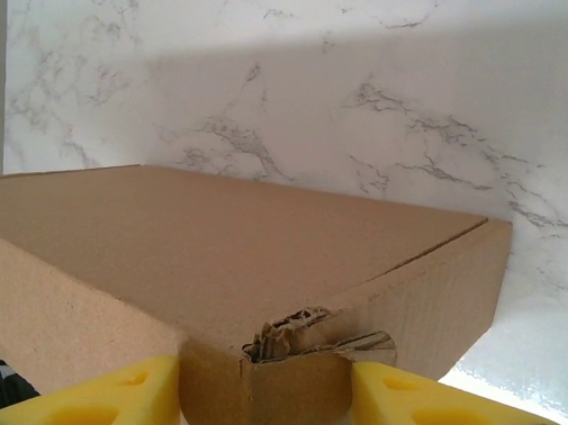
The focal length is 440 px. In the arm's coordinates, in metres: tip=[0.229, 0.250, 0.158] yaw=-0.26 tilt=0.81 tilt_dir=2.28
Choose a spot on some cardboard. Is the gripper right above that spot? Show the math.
Cardboard: pixel (93, 271)
Spot straight below the gripper: (268, 381)
Offset right in the picture ≈ -0.055 m
Offset up in the picture ≈ 0.019 m
Picture right, in the arm's axes = (cos(yaw), sin(yaw)) = (cos(-0.26), sin(-0.26)) = (0.966, -0.257)
Picture up, in the arm's axes = (-sin(yaw), cos(yaw)) = (0.257, 0.966)
Move = offset right × picture right + offset up × picture up = -0.055 × (0.966, -0.257) + 0.019 × (0.257, 0.966) = (-0.048, 0.032) m
New position = tip + move = (0.229, 0.250) + (-0.048, 0.032) = (0.181, 0.282) m
Length of the move = √((-0.048)² + 0.032²) = 0.058 m
Lined up (within 0.02 m)? 0.058 ≥ 0.02, so no
